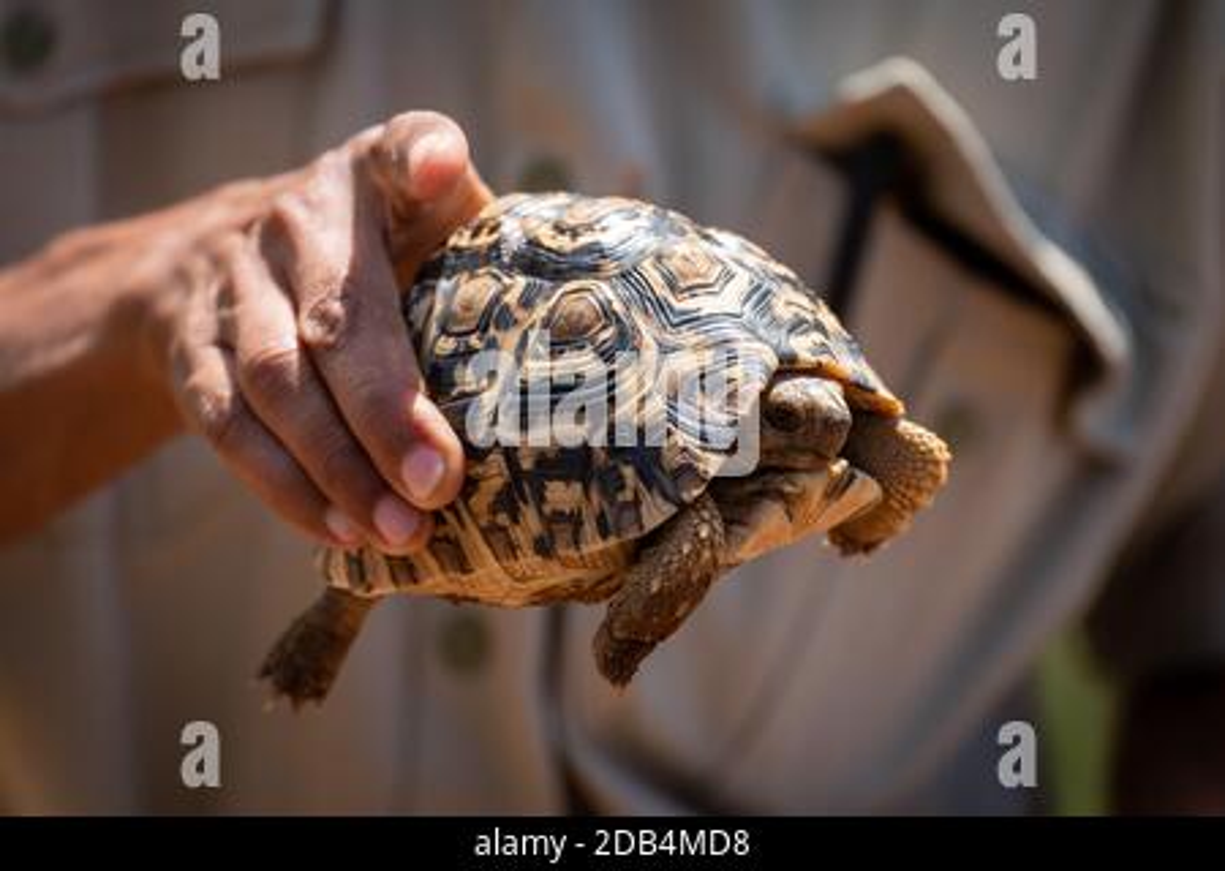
Ignore everything else; how wide is the tortoise shell in cm? Number only.

8.4

How long is the tortoise shell please in cm? Number only.

12.8

